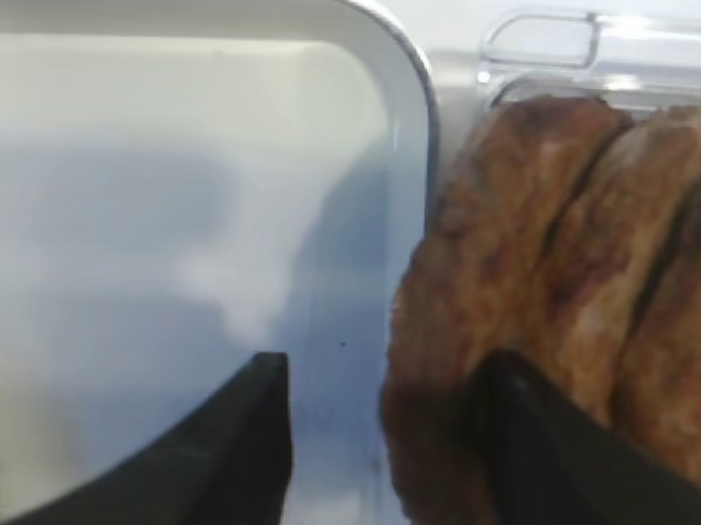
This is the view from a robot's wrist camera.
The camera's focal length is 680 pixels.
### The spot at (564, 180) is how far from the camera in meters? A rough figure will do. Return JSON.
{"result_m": 0.12}

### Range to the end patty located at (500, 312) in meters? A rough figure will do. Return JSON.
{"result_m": 0.11}

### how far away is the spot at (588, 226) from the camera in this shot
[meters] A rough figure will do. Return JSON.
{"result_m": 0.12}

